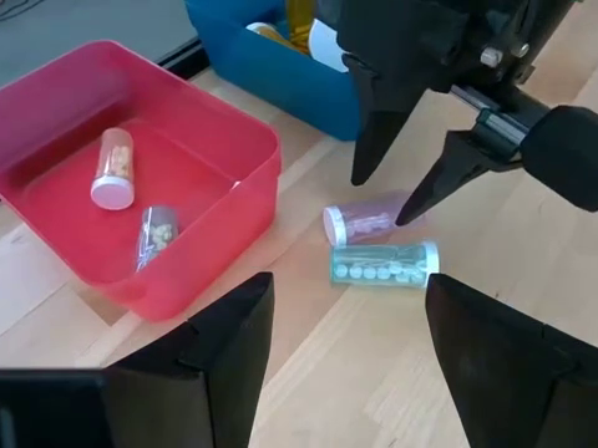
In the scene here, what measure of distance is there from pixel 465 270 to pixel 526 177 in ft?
0.332

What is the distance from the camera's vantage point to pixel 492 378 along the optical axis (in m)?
0.073

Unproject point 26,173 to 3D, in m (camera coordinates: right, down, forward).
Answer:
(-0.199, -0.037, 0.299)

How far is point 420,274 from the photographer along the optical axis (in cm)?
23.6

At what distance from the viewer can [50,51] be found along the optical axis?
6.176 feet

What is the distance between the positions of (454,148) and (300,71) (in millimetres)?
143

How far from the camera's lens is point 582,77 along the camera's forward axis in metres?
0.365

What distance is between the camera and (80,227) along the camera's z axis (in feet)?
0.934

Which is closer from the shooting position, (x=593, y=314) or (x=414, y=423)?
(x=414, y=423)

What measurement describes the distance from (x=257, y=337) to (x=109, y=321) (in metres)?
0.186

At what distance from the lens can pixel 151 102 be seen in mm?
318

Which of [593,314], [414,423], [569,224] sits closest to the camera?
[414,423]

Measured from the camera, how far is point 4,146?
278 mm

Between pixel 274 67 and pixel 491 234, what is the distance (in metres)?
0.202

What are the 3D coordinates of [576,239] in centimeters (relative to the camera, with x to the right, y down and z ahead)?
(18.7, 1.0, 26.4)

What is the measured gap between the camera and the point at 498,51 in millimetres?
156

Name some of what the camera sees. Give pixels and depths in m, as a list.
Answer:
- white cap (112, 194): 0.280 m

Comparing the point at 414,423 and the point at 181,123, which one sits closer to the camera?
the point at 414,423
